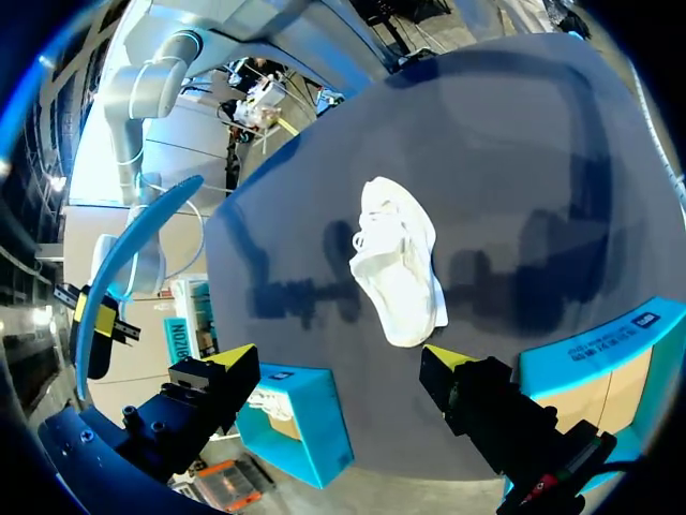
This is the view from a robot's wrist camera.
Question: Pixel (270, 99) — depth in cm? Reply in plain English.
Answer: Looks like 181.6 cm.

Question: Estimate the distance from the camera to pixel (352, 294). (Unit: cm) Reply in plain English.
Answer: Roughly 46.8 cm.

Question: Depth of pixel (473, 147) from the viewer in cm? Reply in plain English.
Answer: 31.7 cm.

Question: Pick the farther one: pixel (348, 92) or pixel (383, 197). Reply in plain English.
Answer: Pixel (348, 92) is farther.

Question: Pixel (304, 166) and pixel (348, 296): which one is nearer to the camera? Reply in plain English.
Answer: Pixel (348, 296) is nearer.

Question: dist pixel (473, 147) to pixel (304, 166) in cm? Reply in plain English.
Answer: Somewhere around 41.1 cm.

Question: distance pixel (348, 296) and pixel (383, 197)
(Unit: cm) Reply in plain English.
Answer: That's roughly 21.8 cm.

Question: Roughly how far is pixel (348, 92) from pixel (270, 99) in the actual scene in cm? Reply in plain English.
Answer: Around 164.1 cm, point to point.

